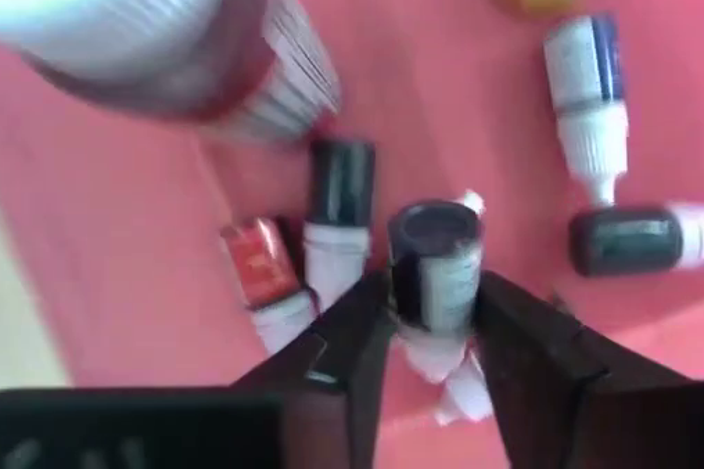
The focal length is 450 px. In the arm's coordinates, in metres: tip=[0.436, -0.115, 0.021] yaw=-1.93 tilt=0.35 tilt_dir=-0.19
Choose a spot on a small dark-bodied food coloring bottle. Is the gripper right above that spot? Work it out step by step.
Small dark-bodied food coloring bottle: pixel (434, 260)
Spot straight below the gripper: (439, 295)
Offset right in the picture ≈ -0.002 m
Offset up in the picture ≈ 0.011 m
Picture right, in the arm's axes = (cos(yaw), sin(yaw)) = (cos(-1.93), sin(-1.93)) = (-0.352, -0.936)
Picture up, in the arm's axes = (-sin(yaw), cos(yaw)) = (0.936, -0.352)
Move = offset right · picture right + offset up · picture up = -0.002 · (-0.352, -0.936) + 0.011 · (0.936, -0.352) = (0.011, -0.002) m
New position = tip + move = (0.436, -0.115) + (0.011, -0.002) = (0.447, -0.117) m
Length of the move = √(0.011² + (-0.002)²) = 0.011 m
Lined up (within 0.02 m)? 0.011 < 0.02, so yes
